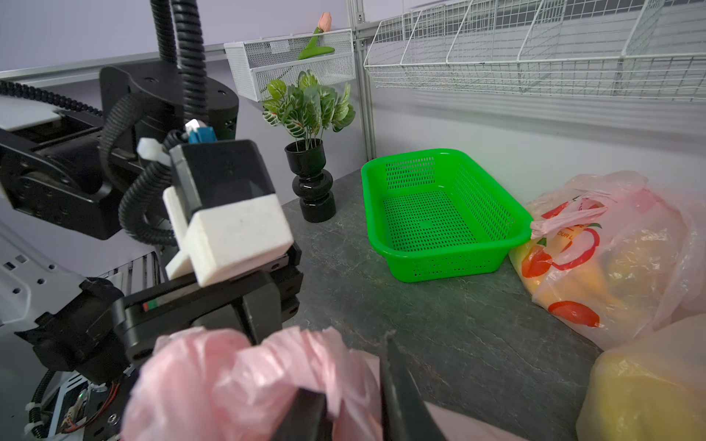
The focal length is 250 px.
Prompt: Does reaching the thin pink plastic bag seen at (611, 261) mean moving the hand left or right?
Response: right

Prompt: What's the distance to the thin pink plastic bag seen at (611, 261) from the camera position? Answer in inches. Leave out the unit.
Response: 11.8

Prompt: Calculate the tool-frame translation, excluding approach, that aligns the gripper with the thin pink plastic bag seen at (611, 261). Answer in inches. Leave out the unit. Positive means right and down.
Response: 12.2, 3.7

